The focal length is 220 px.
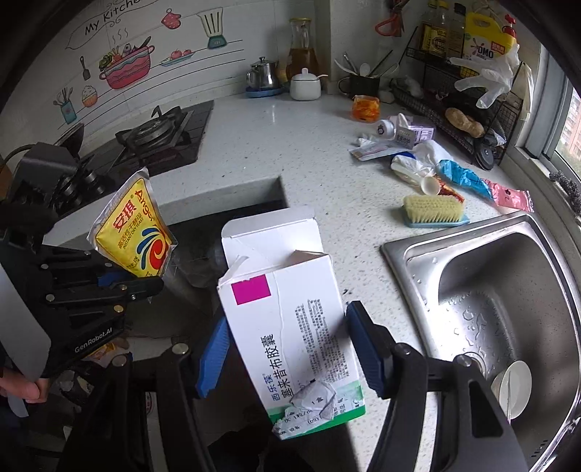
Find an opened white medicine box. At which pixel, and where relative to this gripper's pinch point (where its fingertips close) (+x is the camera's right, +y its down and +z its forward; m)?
(291, 327), offset (-0.001, -0.001, -0.035)

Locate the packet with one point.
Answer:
(134, 232)

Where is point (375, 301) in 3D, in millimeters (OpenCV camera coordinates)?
(75, 48, 183)

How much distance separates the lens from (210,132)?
0.405 metres

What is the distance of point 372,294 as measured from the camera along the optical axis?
0.187 metres

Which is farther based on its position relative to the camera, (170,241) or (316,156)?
(316,156)

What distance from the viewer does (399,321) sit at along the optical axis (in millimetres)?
170

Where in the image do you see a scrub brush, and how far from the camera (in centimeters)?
(434,211), 21.1 centimeters

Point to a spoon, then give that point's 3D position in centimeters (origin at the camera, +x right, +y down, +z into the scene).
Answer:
(430, 186), at (19.4, -8.6, 25.4)

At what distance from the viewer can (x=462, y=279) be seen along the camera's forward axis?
7.49 inches

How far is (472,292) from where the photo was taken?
0.180 meters

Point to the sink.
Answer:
[508,309]

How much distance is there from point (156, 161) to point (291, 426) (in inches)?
17.95

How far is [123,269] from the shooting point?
0.139 metres

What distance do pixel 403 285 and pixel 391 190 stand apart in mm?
142

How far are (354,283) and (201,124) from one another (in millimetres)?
480

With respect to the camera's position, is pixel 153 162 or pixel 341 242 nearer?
pixel 341 242

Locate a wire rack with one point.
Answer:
(465,109)

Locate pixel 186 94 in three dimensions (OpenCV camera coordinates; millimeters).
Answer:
(-348, -508, 538)

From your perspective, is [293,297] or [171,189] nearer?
[293,297]

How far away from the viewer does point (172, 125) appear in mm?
426

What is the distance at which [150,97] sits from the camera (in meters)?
0.498

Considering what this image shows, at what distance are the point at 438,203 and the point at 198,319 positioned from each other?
2.605ft
